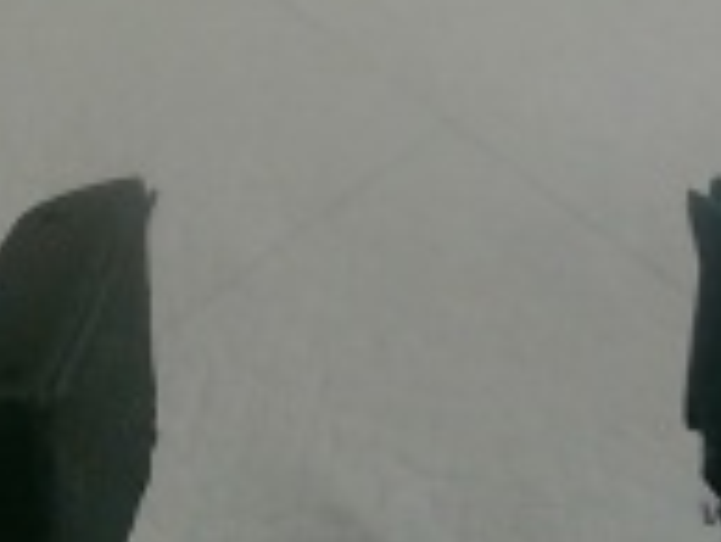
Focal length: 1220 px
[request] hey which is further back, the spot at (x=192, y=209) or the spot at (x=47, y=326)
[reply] spot at (x=192, y=209)
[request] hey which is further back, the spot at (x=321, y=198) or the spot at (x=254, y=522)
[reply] spot at (x=321, y=198)
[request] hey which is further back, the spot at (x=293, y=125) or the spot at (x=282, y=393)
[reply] spot at (x=293, y=125)
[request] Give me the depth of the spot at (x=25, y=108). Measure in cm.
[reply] 18.4
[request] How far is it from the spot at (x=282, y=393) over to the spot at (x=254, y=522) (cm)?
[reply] 1.8
